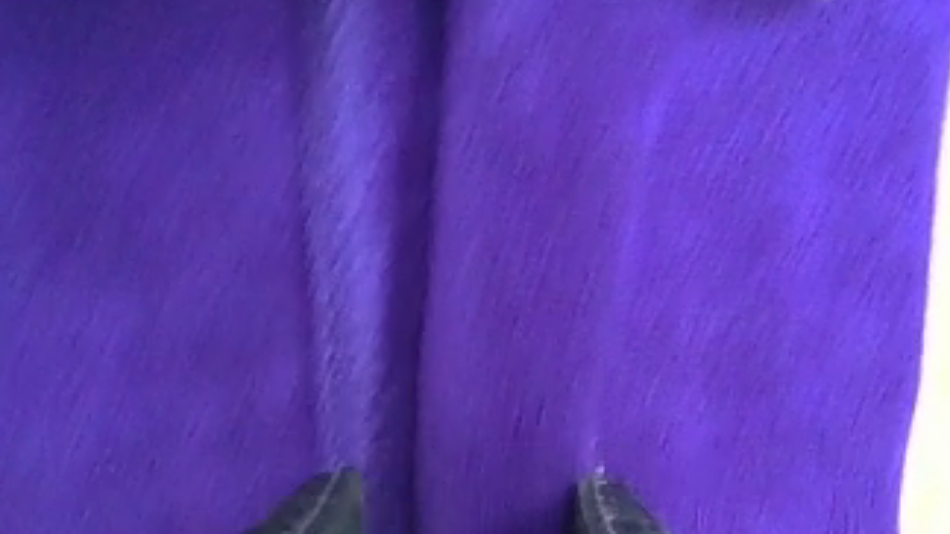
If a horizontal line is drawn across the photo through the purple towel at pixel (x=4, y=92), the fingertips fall below it.
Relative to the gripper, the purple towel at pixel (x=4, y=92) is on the left.
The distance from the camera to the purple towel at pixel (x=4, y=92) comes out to 14.1 cm.
